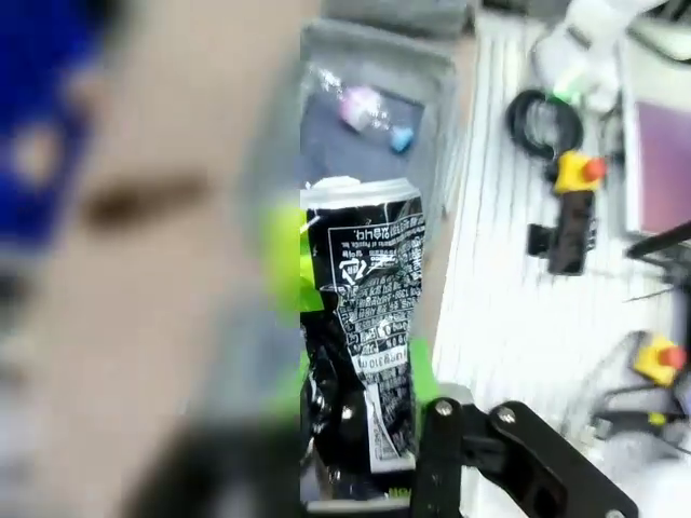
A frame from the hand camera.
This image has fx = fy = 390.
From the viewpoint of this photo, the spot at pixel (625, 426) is 52.1 centimeters away.
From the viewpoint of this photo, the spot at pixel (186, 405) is 45.7 centimeters away.
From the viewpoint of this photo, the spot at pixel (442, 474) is 8.3 centimeters away.
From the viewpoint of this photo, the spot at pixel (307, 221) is 10.8 centimeters away.
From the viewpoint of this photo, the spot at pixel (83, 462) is 44.1 centimeters away.
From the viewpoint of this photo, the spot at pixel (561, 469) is 7.7 centimeters away.
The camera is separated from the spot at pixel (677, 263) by 57.8 centimeters.
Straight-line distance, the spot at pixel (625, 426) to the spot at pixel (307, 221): 71.3 centimeters.
